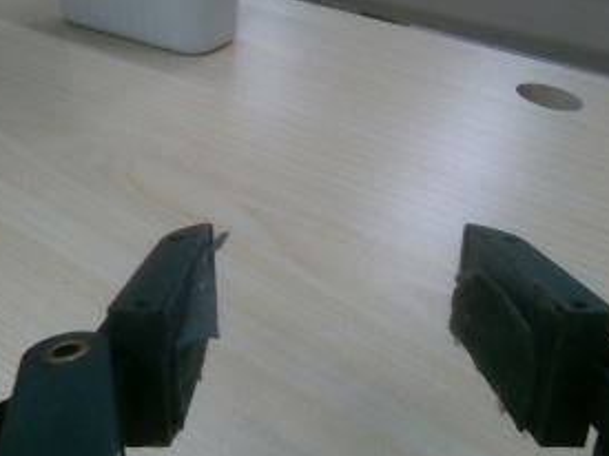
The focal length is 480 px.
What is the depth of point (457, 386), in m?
0.163
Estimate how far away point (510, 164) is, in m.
0.280
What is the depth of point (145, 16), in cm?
35.6
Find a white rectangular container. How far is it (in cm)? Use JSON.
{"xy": [162, 3], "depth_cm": 34.2}
